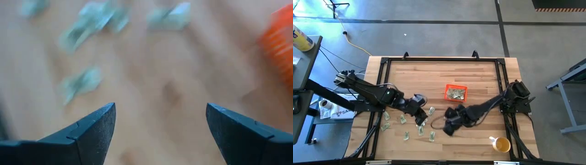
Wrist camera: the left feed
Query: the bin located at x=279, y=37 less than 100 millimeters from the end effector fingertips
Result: No.
